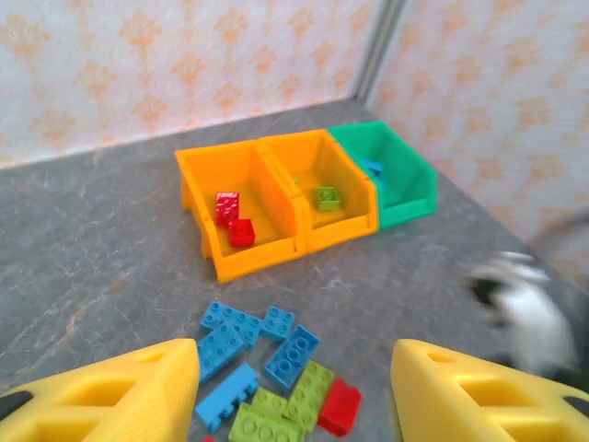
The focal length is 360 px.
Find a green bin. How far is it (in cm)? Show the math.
Location: (414, 189)
Endpoints: (367, 122), (417, 218)
Span in pixels = √((417 − 367)² + (218 − 122)²) = 108 px
Real span ≈ 18.4 cm
Depth = focal length × real span / span in pixels = 360 × 18.4 / 108 = 61.3 cm
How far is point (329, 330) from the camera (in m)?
0.44
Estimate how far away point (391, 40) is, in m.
0.76
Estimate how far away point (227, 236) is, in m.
0.49
